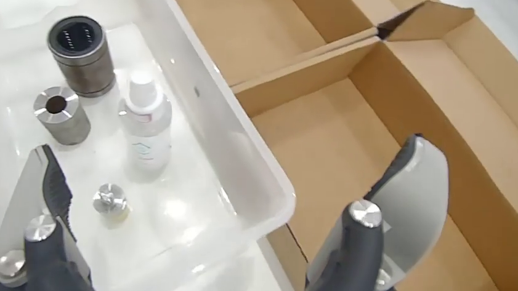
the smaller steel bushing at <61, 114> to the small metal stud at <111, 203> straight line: 3.5 inches.
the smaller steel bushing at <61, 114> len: 2.3 inches.
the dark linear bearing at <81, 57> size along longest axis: 3.1 inches.
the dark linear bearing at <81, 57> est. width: 2.0 inches.
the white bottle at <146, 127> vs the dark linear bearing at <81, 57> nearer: The white bottle.
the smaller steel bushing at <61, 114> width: 1.4 inches.
